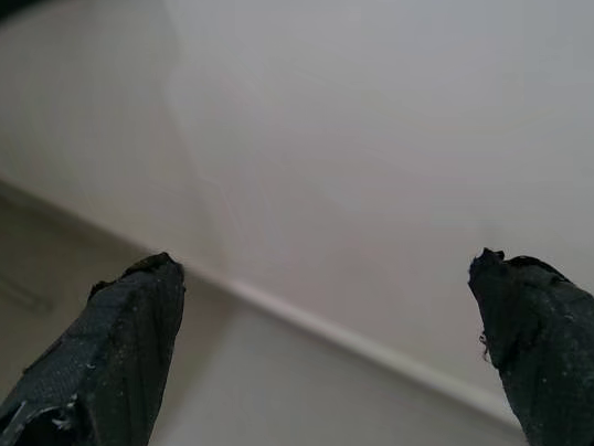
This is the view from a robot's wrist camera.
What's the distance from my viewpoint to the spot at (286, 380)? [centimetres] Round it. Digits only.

83

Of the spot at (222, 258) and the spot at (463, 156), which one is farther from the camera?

spot at (222, 258)

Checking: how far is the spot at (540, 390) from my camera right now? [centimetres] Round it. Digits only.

8

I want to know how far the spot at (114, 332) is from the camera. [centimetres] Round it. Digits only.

7

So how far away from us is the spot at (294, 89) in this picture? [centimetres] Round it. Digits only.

52

